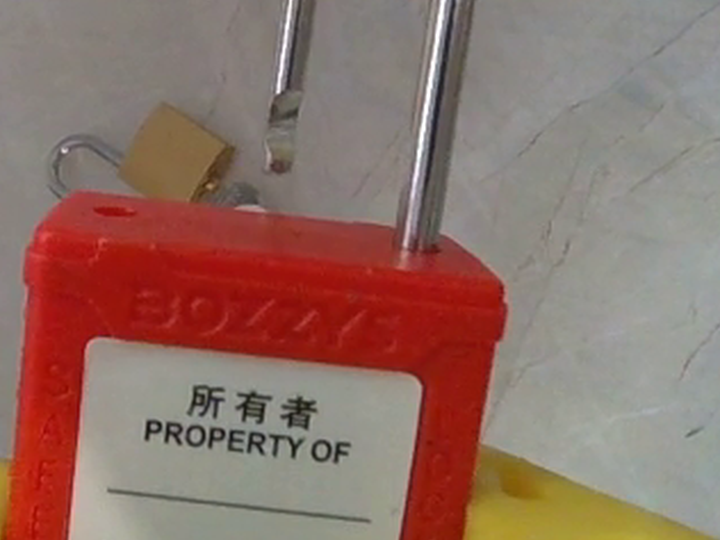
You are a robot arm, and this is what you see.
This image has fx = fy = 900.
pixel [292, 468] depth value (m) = 0.07
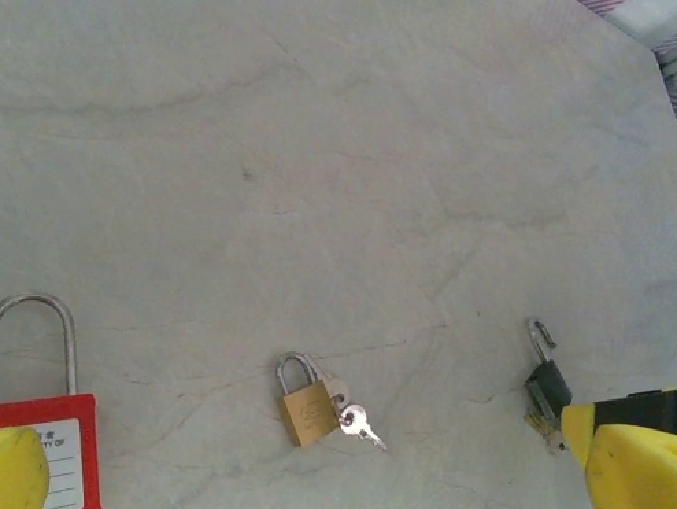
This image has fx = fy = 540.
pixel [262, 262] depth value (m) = 0.28
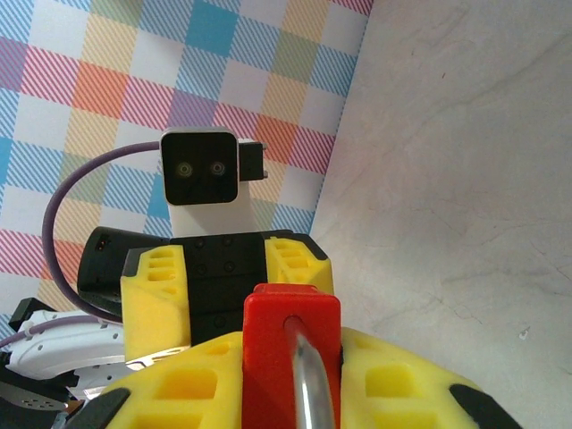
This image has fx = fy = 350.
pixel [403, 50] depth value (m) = 0.53
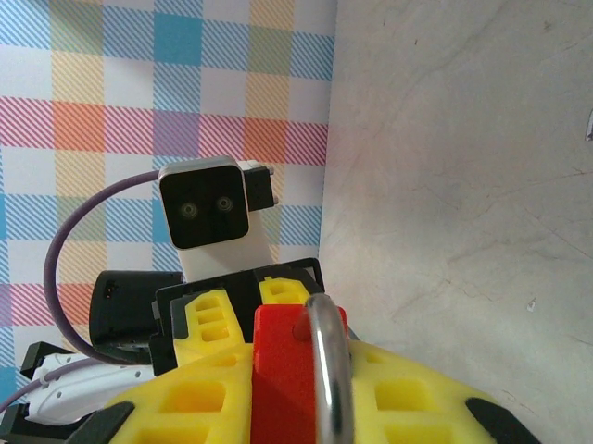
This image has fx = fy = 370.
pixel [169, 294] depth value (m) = 0.18
